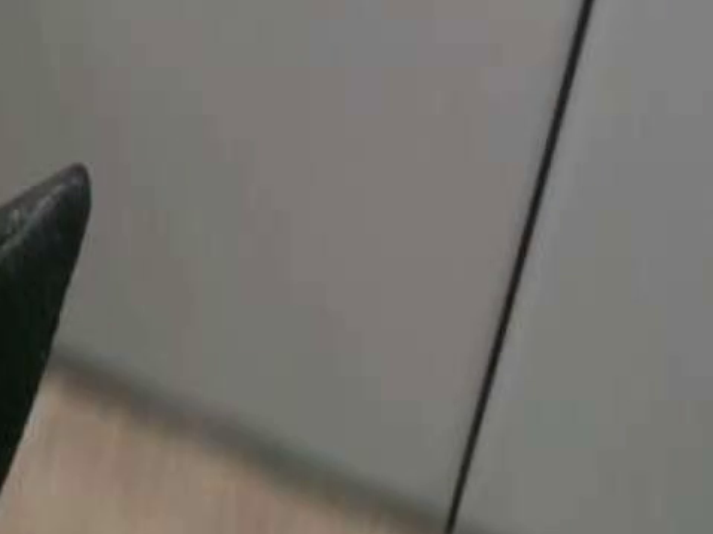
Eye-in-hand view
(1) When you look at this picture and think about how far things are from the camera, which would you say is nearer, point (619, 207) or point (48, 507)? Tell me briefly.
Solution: I'd say point (619, 207).
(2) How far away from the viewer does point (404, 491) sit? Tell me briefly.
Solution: That's 578 mm.
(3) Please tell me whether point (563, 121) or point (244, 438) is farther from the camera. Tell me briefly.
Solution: Point (244, 438), it's more distant.
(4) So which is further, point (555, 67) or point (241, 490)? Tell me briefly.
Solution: That would be point (241, 490).
